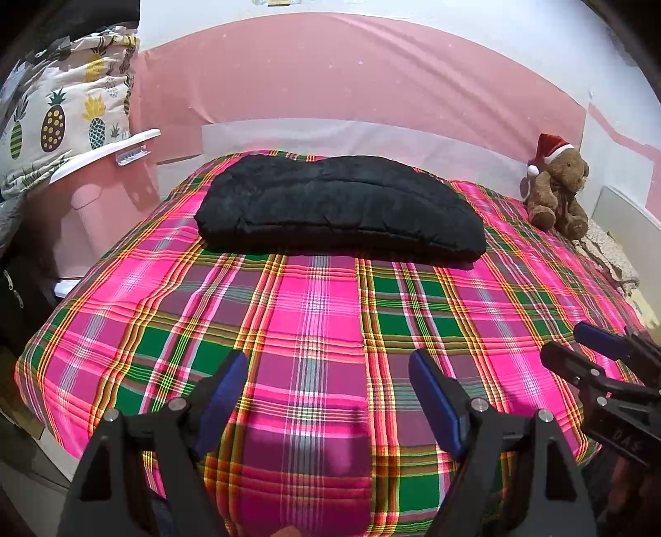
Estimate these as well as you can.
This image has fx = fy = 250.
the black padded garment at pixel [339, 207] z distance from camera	35 centimeters.
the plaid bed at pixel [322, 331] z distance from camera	27 centimeters.
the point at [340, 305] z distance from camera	31 centimeters.
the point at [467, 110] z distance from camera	69 centimeters.
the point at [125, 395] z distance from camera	17 centimeters.
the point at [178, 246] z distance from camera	37 centimeters.
